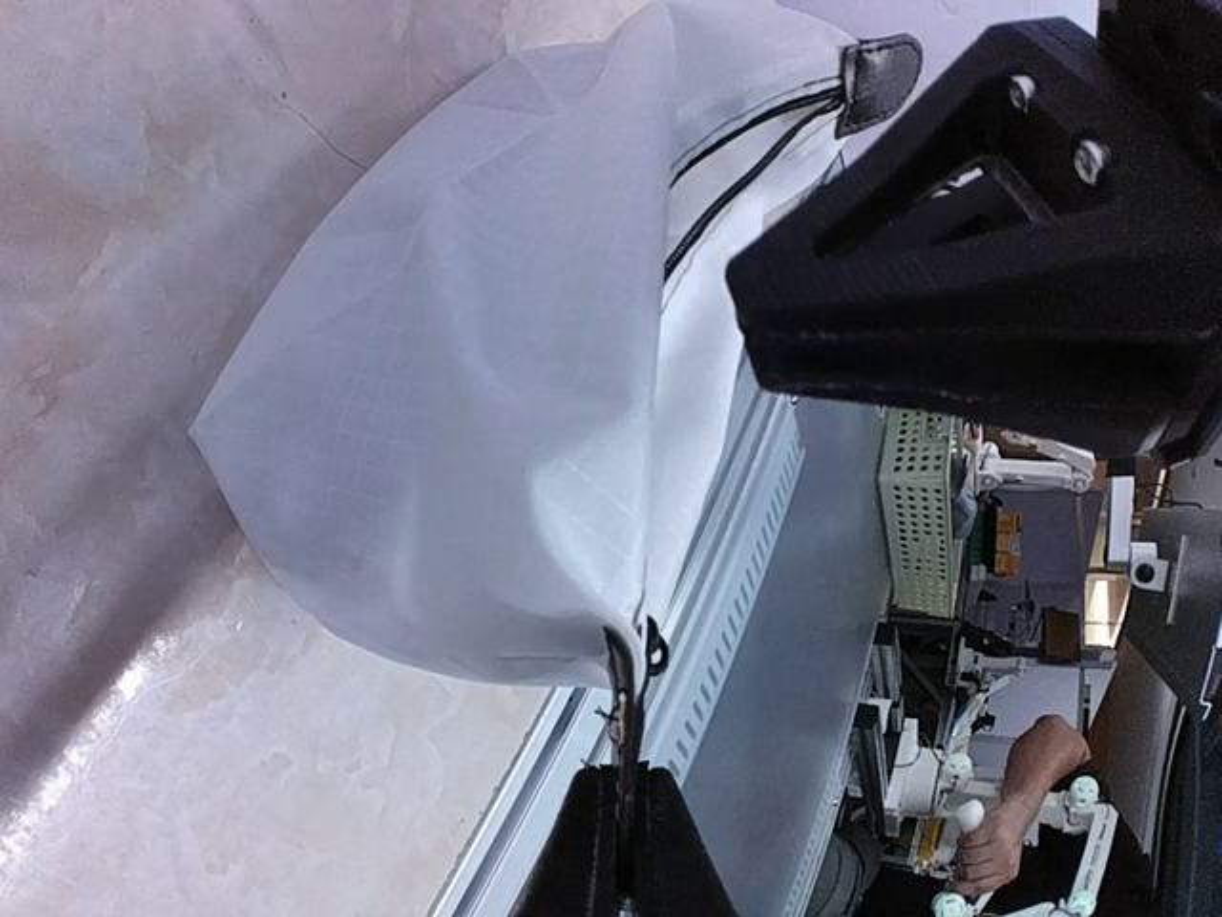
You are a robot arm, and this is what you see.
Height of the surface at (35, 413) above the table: 0.000 metres
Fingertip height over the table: 0.091 metres
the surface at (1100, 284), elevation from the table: 0.156 metres
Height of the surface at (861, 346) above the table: 0.119 metres
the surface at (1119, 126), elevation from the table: 0.163 metres
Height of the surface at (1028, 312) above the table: 0.145 metres
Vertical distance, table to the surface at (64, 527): 0.000 metres
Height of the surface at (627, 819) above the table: 0.100 metres
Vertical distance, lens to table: 0.141 metres
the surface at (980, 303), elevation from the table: 0.138 metres
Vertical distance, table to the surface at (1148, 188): 0.165 metres
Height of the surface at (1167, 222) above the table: 0.167 metres
